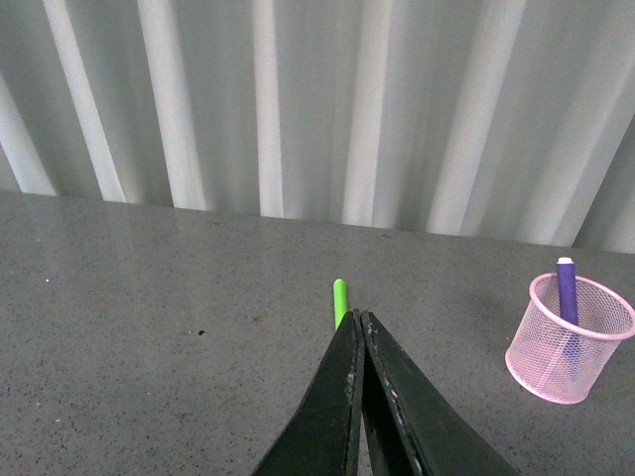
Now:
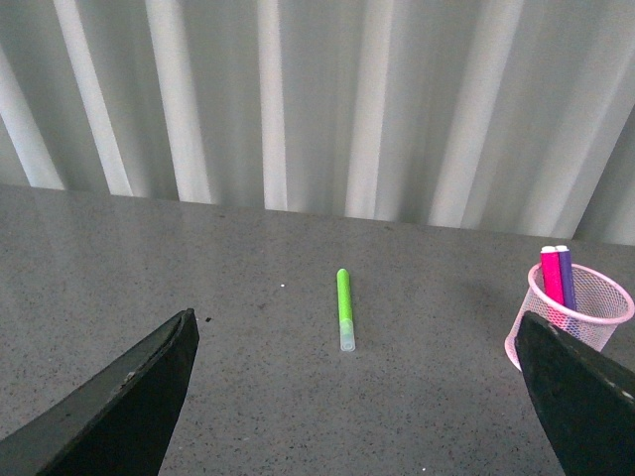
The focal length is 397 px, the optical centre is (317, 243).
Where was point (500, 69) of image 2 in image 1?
[500, 76]
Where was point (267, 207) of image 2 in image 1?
[263, 214]
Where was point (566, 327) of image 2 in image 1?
[566, 342]
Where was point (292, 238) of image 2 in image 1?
[288, 246]
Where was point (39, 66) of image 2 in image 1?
[29, 70]
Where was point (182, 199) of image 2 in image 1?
[176, 206]
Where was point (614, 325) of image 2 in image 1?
[617, 341]
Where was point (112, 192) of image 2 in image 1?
[105, 198]
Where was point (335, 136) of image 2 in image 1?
[332, 142]
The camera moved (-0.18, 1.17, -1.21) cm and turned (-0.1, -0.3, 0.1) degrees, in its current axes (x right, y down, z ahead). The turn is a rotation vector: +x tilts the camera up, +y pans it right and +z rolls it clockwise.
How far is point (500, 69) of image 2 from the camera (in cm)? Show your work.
Same point in image 1: (500, 76)
Lens distortion: small
With the camera's turn undone = (500, 76) rotated by (0.1, 0.3, -0.1) degrees = (502, 74)
Disparity in y = 74 - 69 = 5 px, too small to triangulate
Estimated depth ≈ 52.8 cm
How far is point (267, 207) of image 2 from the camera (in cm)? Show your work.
Same point in image 1: (263, 214)
Lens distortion: small
With the camera's turn undone = (263, 214) rotated by (0.1, 0.3, -0.1) degrees = (265, 213)
Disparity in y = 213 - 207 = 6 px, too small to triangulate
Estimated depth ≈ 71.8 cm
